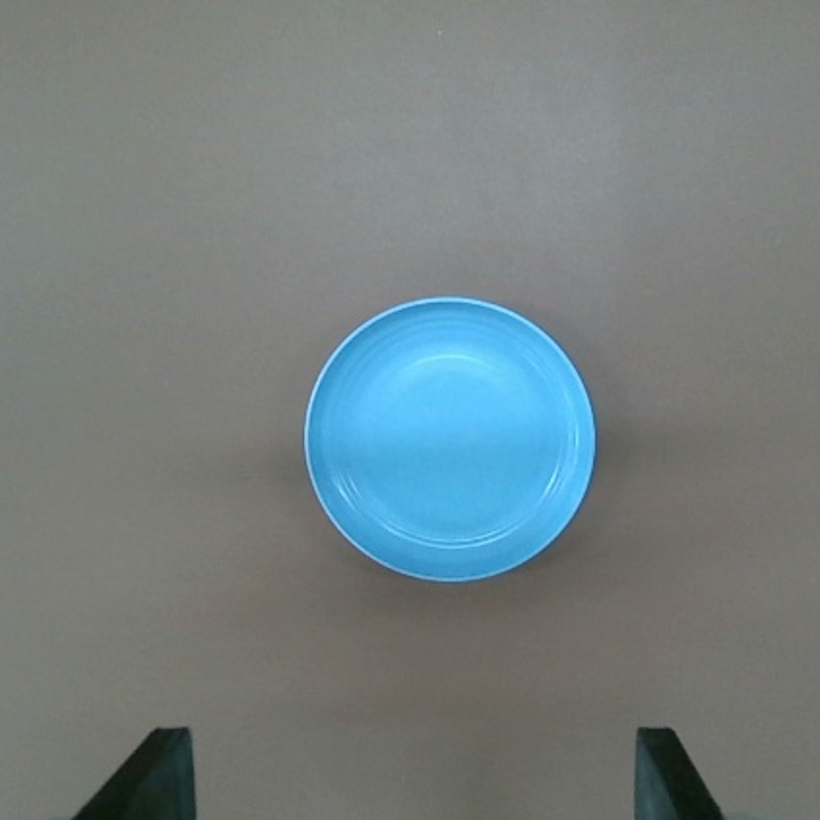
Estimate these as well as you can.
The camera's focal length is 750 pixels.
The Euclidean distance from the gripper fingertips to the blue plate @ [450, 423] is 14.6 inches.
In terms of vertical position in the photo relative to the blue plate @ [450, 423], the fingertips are further down.
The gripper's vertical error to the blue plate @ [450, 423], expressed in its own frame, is 2.2 inches up.
